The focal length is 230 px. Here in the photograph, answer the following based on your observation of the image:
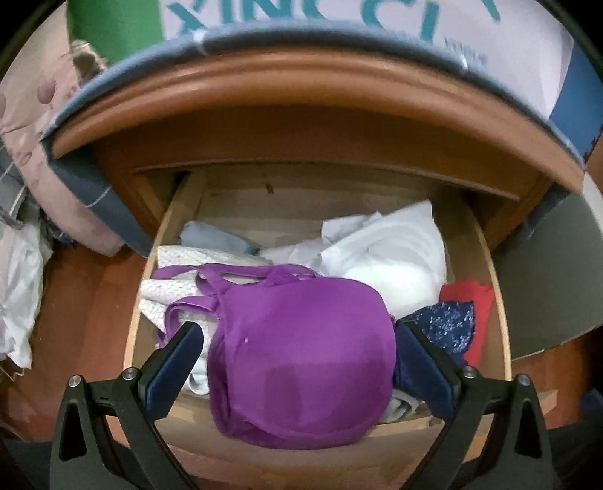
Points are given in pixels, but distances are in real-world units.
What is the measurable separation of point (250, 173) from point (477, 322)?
1.068 ft

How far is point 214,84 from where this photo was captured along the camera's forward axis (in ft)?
0.26

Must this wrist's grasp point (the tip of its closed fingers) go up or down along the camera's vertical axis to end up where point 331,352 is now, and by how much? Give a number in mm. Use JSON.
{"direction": "down", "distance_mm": 21}

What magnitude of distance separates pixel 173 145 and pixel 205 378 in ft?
0.61

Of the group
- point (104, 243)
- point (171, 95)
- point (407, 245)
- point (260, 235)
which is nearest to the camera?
point (171, 95)

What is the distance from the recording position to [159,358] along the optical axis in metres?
0.07

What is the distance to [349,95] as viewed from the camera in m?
0.09

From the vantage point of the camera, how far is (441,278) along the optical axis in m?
0.23

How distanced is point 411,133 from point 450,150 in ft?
0.12

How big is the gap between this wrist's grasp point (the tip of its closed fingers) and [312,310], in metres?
0.01

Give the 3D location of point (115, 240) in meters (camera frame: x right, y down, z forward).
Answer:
(-0.512, -0.044, 0.492)

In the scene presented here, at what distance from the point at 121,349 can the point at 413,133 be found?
27.36 inches

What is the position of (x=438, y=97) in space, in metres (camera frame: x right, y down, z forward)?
(0.067, -0.077, 0.078)

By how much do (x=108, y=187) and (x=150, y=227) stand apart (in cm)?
7.6

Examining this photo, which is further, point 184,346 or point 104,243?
point 104,243

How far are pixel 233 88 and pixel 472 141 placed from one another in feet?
0.52

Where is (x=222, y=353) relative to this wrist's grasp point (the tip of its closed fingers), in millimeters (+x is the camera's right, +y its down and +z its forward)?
(-50, 29, 6)

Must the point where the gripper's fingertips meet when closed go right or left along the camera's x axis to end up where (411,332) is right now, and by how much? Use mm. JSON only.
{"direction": "right", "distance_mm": 49}

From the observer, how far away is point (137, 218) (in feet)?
0.71

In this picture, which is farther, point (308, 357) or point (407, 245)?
point (407, 245)

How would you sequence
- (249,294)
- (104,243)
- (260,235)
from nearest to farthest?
(249,294), (260,235), (104,243)

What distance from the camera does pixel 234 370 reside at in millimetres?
127

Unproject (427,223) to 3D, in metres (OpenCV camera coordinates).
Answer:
(0.131, -0.034, 0.212)

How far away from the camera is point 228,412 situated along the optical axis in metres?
0.12

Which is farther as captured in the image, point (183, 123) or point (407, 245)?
point (407, 245)

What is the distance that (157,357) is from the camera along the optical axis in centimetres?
7.0

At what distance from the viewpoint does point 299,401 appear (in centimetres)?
11.7
